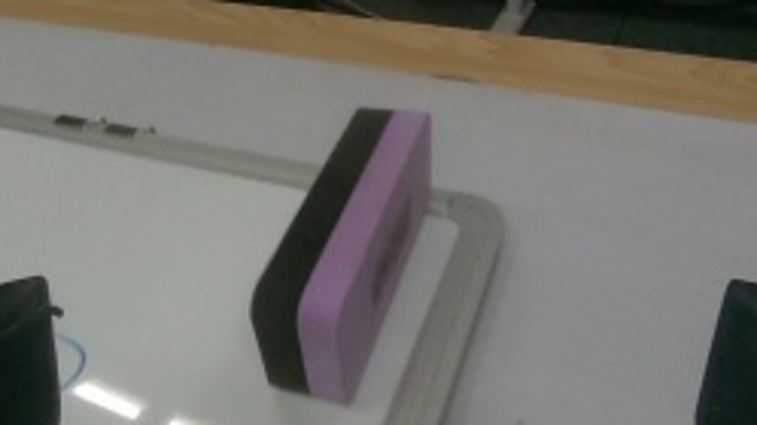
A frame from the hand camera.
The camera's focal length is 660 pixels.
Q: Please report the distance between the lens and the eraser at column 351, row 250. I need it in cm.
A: 20.6 cm.
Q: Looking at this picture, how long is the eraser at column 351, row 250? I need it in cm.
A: Maybe 11.3 cm.
